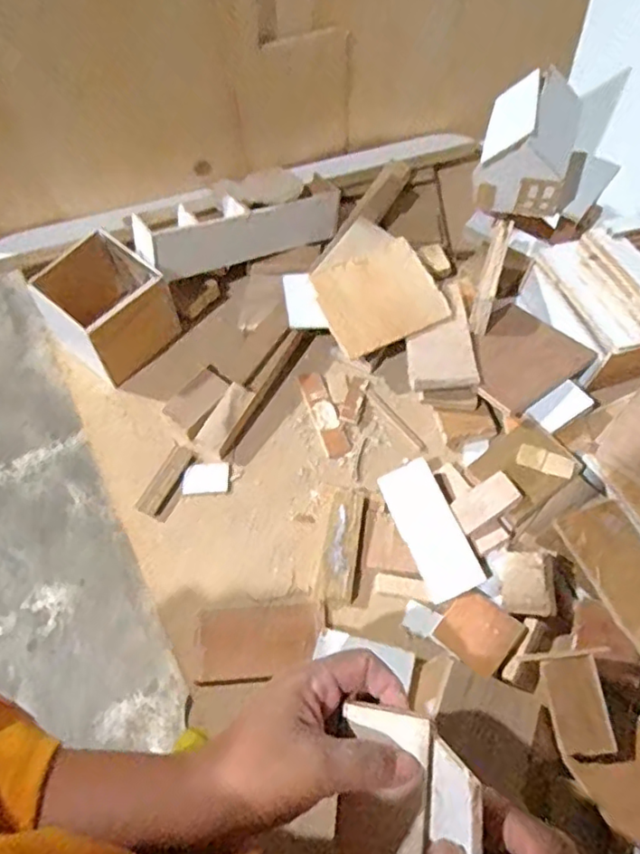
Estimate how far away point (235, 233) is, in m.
0.589
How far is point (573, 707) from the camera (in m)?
0.402
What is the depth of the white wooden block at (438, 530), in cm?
48.8
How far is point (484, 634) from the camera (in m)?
0.439
